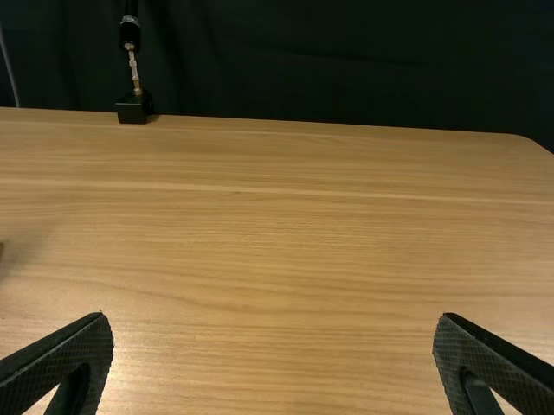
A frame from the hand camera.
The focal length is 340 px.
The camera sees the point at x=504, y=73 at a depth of 622mm.
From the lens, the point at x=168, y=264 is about 309mm away.
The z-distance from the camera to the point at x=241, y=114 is 716mm.
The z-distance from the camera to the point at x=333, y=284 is 301mm.
